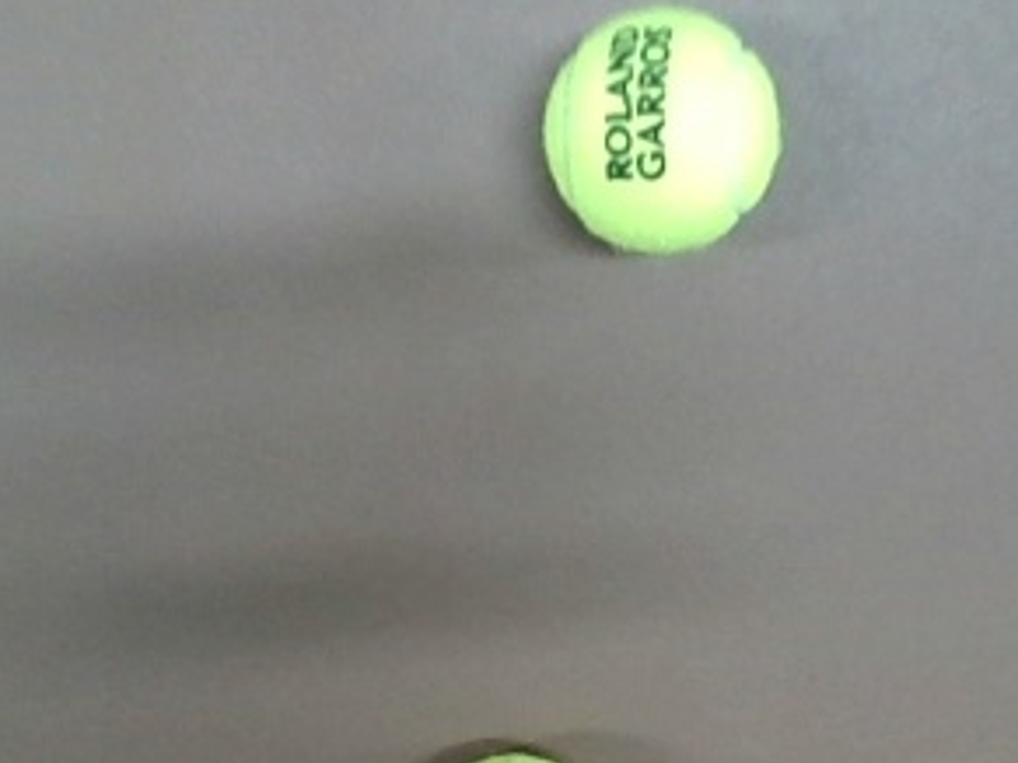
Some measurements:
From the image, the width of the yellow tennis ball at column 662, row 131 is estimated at 2.5 inches.
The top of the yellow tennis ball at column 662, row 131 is 2.4 inches above the table.
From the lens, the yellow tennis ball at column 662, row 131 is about 14.3 inches away.
